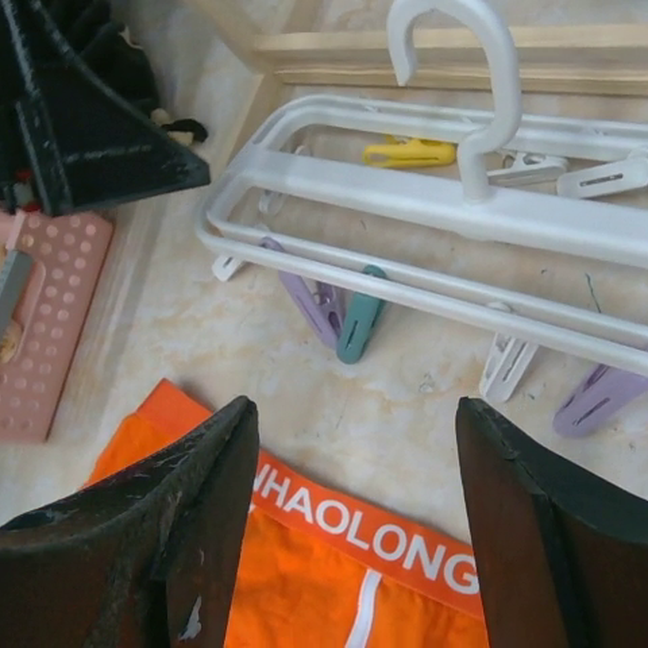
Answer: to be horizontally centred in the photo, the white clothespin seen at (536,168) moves left.
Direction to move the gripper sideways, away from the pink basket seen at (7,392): right.
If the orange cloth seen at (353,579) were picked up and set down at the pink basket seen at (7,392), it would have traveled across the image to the left.
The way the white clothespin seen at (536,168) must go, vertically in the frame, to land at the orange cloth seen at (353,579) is down.
